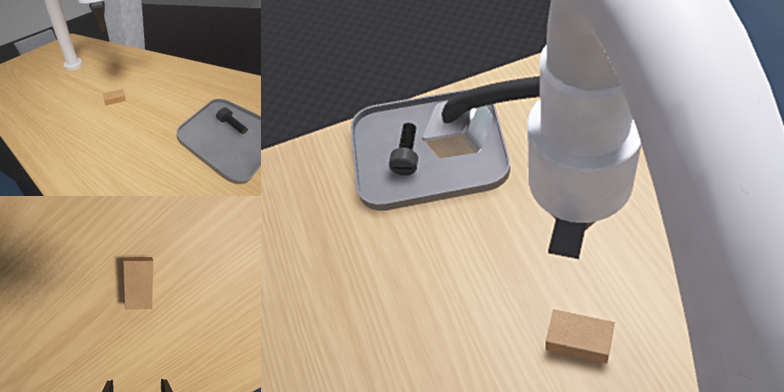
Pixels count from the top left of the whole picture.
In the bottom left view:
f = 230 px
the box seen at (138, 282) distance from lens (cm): 32
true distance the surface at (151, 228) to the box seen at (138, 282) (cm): 7
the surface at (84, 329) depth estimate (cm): 38
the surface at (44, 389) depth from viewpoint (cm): 42
